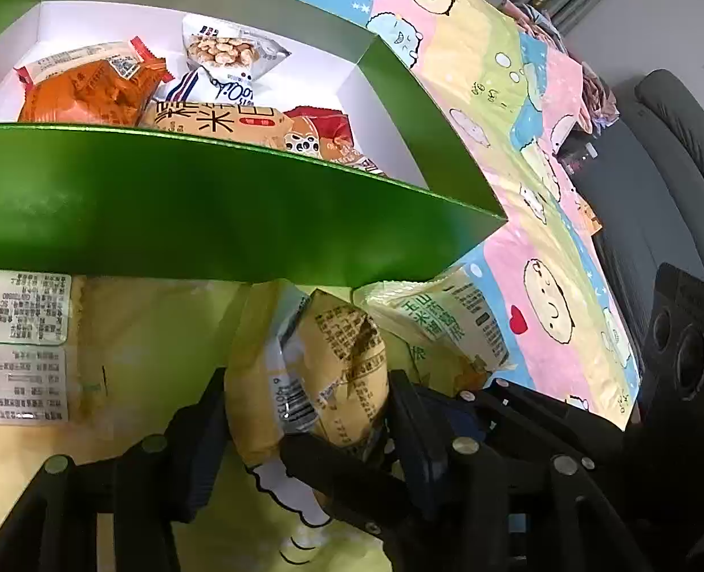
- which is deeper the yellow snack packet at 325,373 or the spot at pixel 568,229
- the spot at pixel 568,229
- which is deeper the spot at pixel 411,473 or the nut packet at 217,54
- the nut packet at 217,54
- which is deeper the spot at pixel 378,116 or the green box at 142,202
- the spot at pixel 378,116
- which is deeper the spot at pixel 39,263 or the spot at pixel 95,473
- the spot at pixel 39,263
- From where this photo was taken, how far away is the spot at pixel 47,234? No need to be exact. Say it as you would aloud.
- seventy-eight millimetres
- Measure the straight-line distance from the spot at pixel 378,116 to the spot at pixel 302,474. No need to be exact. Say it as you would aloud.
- two hundred thirty-two millimetres
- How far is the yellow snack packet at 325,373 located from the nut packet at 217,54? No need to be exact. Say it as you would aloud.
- one hundred seventy-one millimetres
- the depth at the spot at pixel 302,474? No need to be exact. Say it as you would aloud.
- eighty-nine millimetres
